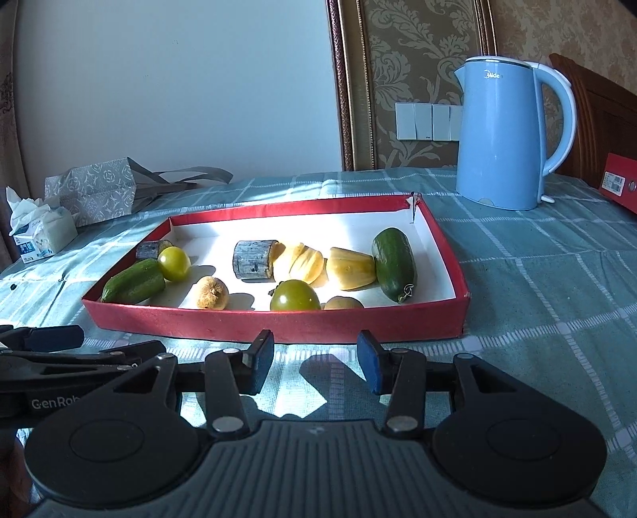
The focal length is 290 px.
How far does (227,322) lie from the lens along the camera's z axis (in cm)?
18.6

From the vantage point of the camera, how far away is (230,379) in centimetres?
7.6

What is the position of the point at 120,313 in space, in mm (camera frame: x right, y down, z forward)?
(-156, 39, 198)

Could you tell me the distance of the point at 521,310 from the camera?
19.2 centimetres

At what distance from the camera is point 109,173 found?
0.47 metres

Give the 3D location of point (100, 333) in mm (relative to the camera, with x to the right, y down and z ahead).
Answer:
(-198, 64, 217)

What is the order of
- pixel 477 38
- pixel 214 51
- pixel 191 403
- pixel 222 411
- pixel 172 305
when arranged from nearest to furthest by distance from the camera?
1. pixel 222 411
2. pixel 191 403
3. pixel 172 305
4. pixel 477 38
5. pixel 214 51

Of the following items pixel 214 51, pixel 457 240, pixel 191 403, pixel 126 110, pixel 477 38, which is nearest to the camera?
pixel 191 403

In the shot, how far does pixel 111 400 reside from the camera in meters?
0.06

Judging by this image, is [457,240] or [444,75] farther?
[444,75]

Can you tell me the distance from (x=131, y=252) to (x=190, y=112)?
55.0cm

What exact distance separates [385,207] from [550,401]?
29.7 cm

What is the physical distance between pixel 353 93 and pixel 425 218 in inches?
17.26

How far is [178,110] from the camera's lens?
25.80 inches

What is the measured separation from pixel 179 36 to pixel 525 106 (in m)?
0.81

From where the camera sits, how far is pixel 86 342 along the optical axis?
20.7 centimetres

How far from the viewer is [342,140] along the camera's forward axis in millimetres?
625

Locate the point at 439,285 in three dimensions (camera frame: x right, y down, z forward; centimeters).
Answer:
(10.0, 1.7, 22.6)

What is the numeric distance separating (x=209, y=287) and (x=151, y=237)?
0.531ft

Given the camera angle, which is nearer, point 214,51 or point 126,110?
point 214,51

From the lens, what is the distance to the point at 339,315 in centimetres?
17.2

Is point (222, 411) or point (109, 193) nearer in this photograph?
point (222, 411)

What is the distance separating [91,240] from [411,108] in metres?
0.72
